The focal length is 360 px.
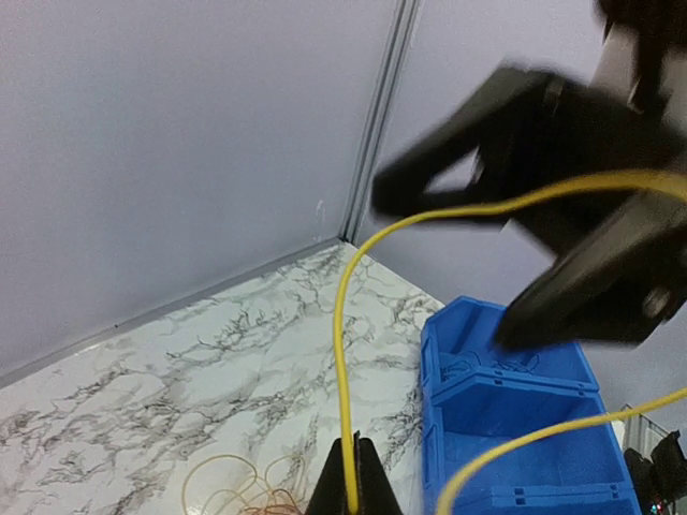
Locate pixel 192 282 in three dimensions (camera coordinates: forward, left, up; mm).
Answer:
(570, 264, -29)

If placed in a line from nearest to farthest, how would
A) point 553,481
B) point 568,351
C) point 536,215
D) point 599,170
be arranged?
point 599,170 → point 536,215 → point 553,481 → point 568,351

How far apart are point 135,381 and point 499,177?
474mm

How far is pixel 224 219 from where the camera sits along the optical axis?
56.1 centimetres

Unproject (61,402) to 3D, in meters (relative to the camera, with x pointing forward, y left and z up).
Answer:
(0.336, 0.365, -0.174)

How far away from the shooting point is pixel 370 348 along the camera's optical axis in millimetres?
556

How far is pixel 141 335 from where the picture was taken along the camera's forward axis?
18.35 inches

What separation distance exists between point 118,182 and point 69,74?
15.3 centimetres

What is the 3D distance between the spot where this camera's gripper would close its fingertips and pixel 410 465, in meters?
0.37

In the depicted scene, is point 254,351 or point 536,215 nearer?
point 536,215

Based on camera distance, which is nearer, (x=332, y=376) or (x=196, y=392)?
(x=196, y=392)

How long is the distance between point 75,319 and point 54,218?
0.16 m

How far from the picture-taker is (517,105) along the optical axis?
0.344 feet

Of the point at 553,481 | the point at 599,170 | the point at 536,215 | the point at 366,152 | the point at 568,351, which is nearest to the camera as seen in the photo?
the point at 599,170

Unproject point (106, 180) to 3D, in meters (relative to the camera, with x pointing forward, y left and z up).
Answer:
(0.370, 0.299, 0.104)

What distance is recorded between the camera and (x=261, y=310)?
57.1 cm

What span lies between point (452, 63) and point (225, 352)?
0.62m

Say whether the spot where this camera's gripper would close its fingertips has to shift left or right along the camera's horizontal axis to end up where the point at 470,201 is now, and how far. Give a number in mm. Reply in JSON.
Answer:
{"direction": "right", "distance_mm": 46}

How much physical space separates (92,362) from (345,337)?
0.38 metres

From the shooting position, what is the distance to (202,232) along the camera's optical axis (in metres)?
0.54

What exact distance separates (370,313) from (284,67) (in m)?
0.43

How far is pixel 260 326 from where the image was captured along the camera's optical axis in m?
0.54

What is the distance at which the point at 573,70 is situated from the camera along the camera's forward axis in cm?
45.1

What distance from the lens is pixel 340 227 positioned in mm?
833

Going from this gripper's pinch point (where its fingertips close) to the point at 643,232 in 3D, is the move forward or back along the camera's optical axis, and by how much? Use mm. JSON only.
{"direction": "back", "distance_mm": 30}

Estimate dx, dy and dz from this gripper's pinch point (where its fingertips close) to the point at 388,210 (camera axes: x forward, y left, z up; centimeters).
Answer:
(1.7, -1.1, 7.0)

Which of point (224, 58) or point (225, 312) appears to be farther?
point (225, 312)
